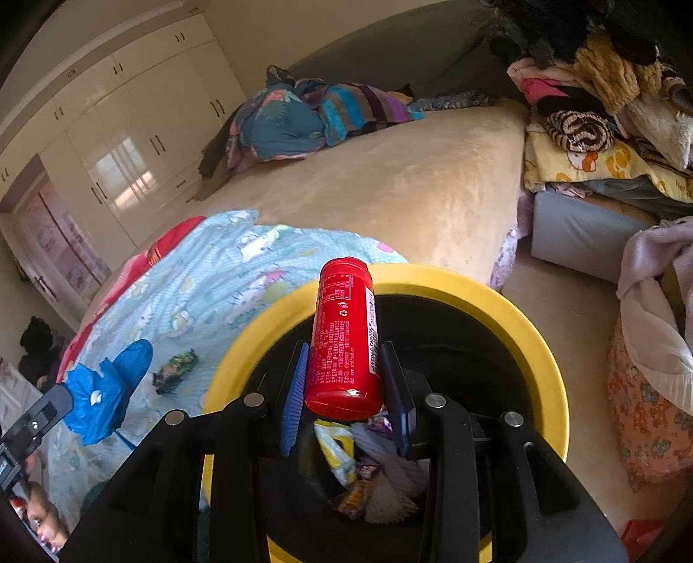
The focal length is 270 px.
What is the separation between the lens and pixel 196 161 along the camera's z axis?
2377 mm

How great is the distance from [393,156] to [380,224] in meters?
0.329

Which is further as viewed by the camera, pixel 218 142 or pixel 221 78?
pixel 221 78

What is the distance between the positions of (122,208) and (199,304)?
2704 millimetres

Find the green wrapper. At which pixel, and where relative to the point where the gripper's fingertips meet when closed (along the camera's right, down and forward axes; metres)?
(175, 366), offset (-0.223, 0.072, 0.157)

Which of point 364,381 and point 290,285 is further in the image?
point 290,285

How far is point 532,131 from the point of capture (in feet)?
1.796

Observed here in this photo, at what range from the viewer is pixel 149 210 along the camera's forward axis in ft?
7.141

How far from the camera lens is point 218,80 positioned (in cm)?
214.7

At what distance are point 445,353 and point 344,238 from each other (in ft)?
0.769

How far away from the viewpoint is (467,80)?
899 millimetres

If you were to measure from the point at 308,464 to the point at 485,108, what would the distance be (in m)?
1.191

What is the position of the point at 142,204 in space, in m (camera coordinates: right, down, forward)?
(-2.125, -0.840, 2.102)

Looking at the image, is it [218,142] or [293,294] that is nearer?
[293,294]

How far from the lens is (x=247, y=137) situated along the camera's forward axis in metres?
1.159

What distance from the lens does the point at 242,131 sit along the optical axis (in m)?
1.212

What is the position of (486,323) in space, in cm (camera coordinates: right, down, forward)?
(10.8, 3.0, 18.1)

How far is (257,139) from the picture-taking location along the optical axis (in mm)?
920

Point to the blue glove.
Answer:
[103,394]
